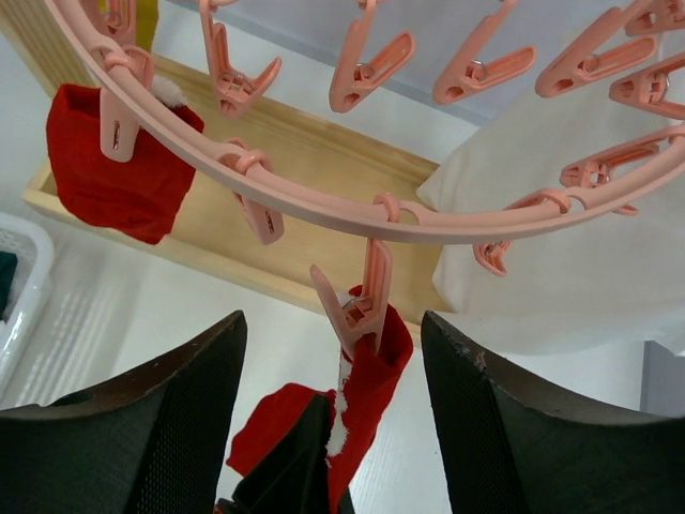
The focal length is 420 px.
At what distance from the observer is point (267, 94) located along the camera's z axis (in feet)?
1.979

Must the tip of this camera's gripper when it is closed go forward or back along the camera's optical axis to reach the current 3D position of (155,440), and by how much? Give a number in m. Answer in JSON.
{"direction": "back", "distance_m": 0.075}

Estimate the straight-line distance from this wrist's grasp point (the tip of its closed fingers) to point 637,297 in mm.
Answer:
225

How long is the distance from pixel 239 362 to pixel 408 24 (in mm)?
573

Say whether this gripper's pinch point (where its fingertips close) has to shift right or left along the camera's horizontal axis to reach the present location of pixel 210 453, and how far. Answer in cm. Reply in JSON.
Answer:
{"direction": "left", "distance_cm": 3.0}

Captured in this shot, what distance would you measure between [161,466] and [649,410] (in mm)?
707

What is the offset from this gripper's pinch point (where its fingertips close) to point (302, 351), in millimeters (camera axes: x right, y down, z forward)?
(-45, 91, 365)

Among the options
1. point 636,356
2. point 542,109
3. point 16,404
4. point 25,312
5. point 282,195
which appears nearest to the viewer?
point 282,195

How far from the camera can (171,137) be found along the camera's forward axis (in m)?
0.124

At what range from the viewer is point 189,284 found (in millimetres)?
511

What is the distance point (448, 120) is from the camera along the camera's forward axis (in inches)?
25.66

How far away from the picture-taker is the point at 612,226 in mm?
291

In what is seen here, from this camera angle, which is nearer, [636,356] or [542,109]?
[542,109]

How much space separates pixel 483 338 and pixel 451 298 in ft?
0.429

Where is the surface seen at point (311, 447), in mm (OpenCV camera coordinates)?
(-18, 111, 250)

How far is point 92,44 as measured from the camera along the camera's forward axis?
0.431 feet

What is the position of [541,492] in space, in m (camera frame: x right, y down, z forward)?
(0.031, 0.036, 0.065)

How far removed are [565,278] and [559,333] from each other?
4.4 centimetres

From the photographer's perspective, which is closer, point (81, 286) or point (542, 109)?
point (542, 109)

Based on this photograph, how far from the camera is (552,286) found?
1.115 feet

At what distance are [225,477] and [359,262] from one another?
29.7cm

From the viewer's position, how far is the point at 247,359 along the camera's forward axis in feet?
1.640

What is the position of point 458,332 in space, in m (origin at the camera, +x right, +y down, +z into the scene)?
(0.034, 0.021, 0.121)

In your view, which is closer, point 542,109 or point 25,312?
point 542,109

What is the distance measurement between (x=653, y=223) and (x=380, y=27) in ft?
1.528

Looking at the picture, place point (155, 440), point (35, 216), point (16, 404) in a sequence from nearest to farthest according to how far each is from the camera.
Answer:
point (155, 440)
point (16, 404)
point (35, 216)

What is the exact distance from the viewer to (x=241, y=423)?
0.478 metres
